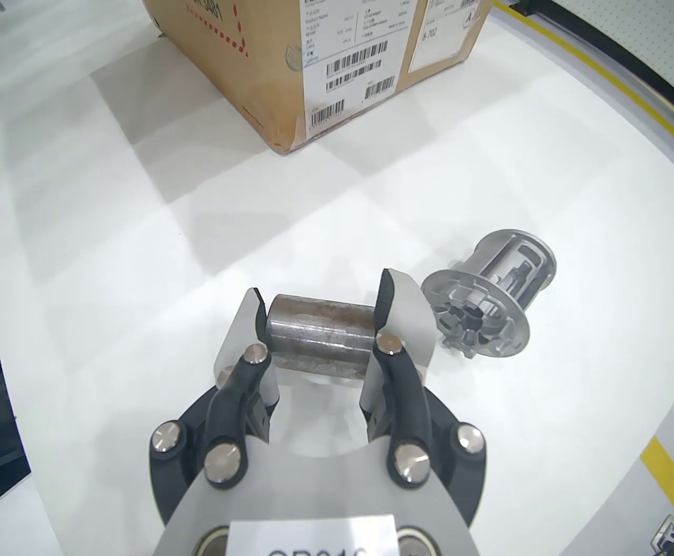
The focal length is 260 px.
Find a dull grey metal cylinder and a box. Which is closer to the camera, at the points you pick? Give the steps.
Dull grey metal cylinder: at (478, 300), depth ≈ 11.9 cm
Box: at (298, 66), depth ≈ 14.7 cm
Compare the depths: 11.9 < 14.7
Closer to the camera: dull grey metal cylinder
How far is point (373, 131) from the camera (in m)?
0.21
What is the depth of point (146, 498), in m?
0.13
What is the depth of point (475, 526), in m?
0.13
